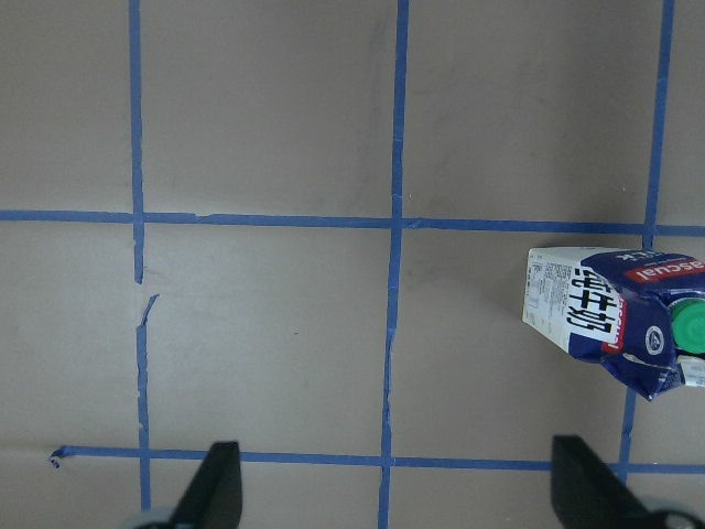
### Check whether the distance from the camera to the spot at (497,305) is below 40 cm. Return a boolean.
False

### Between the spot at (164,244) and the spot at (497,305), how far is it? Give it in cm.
32.3 cm

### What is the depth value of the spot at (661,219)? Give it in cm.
47.8 cm

